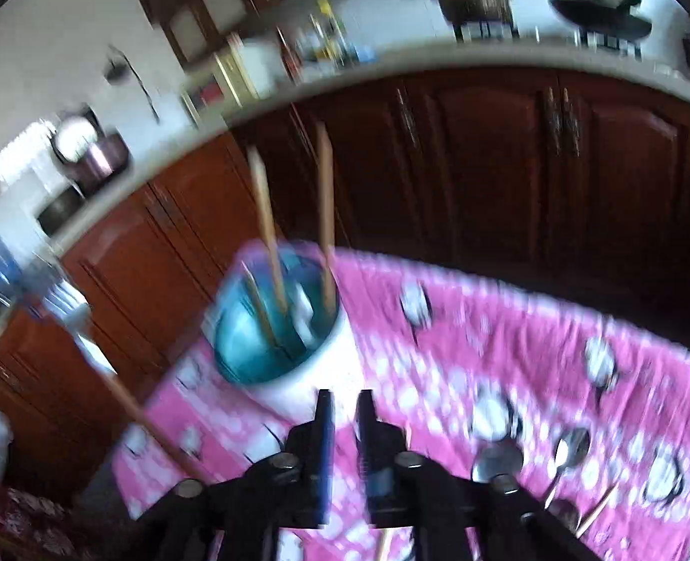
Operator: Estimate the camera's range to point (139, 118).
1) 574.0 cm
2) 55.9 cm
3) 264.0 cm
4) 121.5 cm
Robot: 4
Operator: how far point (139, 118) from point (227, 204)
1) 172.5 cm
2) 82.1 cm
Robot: 2
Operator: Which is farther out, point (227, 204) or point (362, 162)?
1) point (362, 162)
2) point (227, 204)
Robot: 2
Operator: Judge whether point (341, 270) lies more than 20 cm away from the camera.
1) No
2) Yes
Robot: 2
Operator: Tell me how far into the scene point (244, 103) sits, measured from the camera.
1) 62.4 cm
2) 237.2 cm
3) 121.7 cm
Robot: 3
